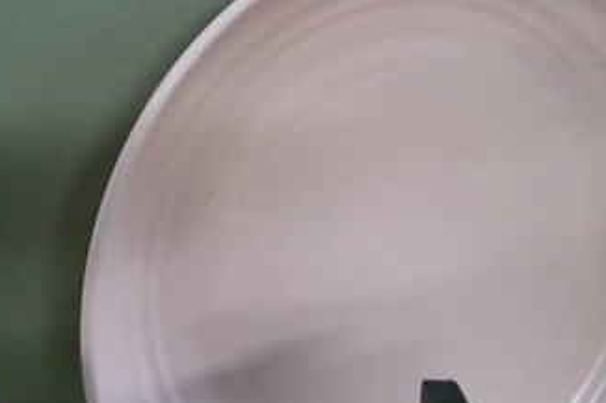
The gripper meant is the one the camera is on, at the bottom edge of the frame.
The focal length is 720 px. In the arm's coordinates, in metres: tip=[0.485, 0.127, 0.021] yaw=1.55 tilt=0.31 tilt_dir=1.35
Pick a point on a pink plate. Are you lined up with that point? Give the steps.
Pink plate: at (441, 155)
Where the gripper would land: (187, 351)
Gap right in the picture ≈ 0.078 m
Gap up in the picture ≈ 0.045 m
Picture right, in the arm's axes = (cos(yaw), sin(yaw)) = (cos(1.55), sin(1.55)) = (0.021, 1.000)
Picture up, in the arm's axes = (-sin(yaw), cos(yaw)) = (-1.000, 0.021)
Move = gap right * picture right + gap up * picture up = 0.078 * (0.021, 1.000) + 0.045 * (-1.000, 0.021) = (-0.043, 0.079) m
Target = tip + move = (0.485, 0.127) + (-0.043, 0.079) = (0.442, 0.206) m
Length of the move = sqrt((-0.043)^2 + 0.079^2) = 0.090 m
Lined up (within 0.02 m)? 0.090 >= 0.02, so no
